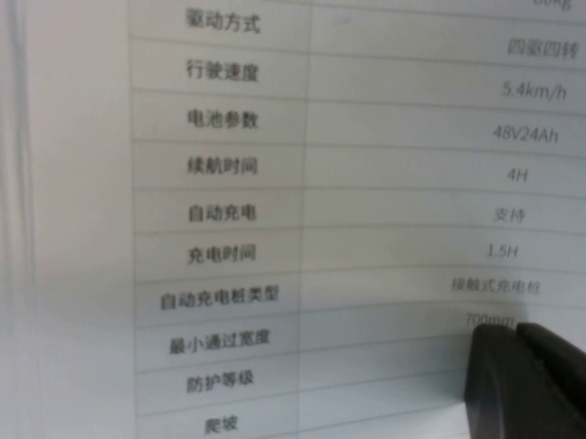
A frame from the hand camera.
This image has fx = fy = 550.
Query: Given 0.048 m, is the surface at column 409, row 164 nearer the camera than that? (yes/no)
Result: No
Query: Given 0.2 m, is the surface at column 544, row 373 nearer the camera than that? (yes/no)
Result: Yes
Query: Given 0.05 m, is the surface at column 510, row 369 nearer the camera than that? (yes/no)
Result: No
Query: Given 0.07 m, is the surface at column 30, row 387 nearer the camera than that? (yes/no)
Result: No
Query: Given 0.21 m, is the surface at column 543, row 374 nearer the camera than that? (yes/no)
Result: Yes
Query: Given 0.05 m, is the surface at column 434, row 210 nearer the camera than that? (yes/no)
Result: No
